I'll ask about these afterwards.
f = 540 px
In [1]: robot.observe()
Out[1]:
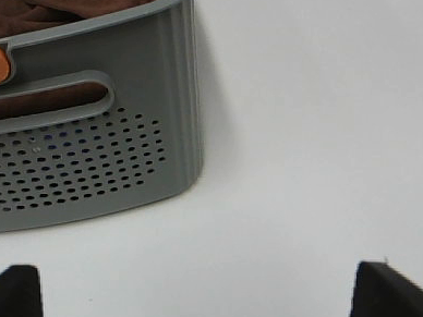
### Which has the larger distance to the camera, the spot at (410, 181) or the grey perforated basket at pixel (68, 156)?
the spot at (410, 181)

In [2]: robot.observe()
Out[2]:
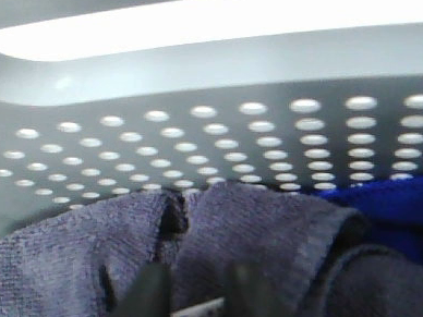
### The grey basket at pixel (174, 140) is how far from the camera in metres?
0.125m

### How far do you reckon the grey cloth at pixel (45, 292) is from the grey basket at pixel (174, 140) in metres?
0.061m

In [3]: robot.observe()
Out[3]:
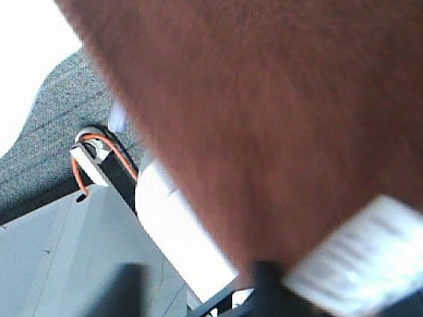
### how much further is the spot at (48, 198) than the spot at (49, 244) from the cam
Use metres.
0.170m

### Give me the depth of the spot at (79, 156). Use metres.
1.050m

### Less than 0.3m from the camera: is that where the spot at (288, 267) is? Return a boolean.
true

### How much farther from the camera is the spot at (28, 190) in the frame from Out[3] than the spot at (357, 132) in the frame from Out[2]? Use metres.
1.059m

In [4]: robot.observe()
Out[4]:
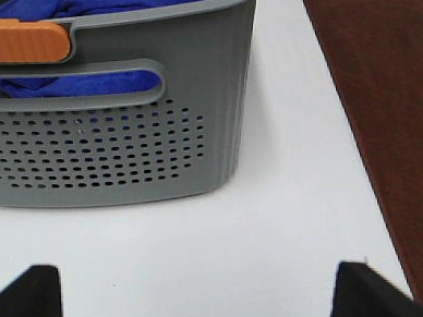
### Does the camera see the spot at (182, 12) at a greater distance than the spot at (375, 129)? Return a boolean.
false

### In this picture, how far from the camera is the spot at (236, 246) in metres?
0.420m

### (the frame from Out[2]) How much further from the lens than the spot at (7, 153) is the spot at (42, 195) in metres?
0.031m

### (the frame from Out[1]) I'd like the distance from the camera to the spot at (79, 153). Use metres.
0.371m

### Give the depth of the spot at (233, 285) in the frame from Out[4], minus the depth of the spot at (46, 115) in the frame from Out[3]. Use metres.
-0.673m

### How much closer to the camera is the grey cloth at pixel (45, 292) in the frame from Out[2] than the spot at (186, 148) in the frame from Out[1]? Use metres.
0.261m

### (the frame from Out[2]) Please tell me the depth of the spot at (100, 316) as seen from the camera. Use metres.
0.137m

